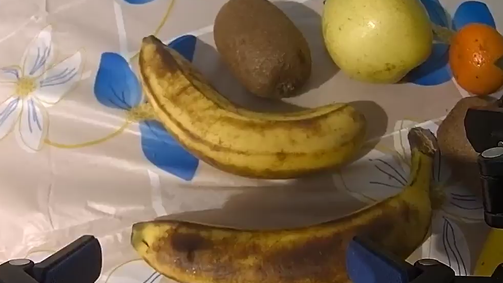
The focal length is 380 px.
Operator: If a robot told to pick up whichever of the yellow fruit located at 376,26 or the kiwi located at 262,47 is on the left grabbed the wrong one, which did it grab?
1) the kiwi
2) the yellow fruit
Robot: 2
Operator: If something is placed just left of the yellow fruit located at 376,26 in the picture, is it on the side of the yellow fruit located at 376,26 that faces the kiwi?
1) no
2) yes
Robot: 2
